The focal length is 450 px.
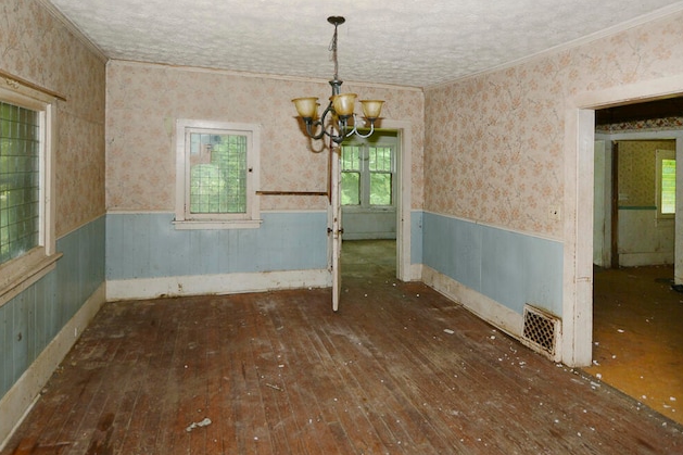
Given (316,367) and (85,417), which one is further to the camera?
(316,367)

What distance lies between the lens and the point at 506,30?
338cm

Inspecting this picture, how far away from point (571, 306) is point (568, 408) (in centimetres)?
94

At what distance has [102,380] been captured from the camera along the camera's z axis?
3117 millimetres

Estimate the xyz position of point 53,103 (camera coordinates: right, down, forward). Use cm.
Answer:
(-203, -87, 316)

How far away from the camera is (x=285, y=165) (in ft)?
18.2

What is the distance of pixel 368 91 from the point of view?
5719mm

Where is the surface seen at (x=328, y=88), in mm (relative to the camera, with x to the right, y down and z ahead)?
(-162, -1734, 5590)

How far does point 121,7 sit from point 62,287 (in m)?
2.11

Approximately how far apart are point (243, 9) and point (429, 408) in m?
2.92

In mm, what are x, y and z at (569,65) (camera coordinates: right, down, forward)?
(1794, -1273, 3526)

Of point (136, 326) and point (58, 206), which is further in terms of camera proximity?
point (136, 326)

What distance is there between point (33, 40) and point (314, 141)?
325 centimetres

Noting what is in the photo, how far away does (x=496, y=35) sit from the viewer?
11.5 feet

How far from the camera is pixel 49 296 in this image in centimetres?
315

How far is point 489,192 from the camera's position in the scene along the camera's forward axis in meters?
4.62

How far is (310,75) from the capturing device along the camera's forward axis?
17.3 feet

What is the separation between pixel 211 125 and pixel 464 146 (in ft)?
9.58

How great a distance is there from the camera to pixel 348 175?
10.2 m

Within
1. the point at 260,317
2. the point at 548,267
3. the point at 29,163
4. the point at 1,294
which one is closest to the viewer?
the point at 1,294

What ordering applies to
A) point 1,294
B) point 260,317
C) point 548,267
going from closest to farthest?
point 1,294
point 548,267
point 260,317

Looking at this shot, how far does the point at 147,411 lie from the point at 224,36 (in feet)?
9.54

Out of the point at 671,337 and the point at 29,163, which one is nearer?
the point at 29,163
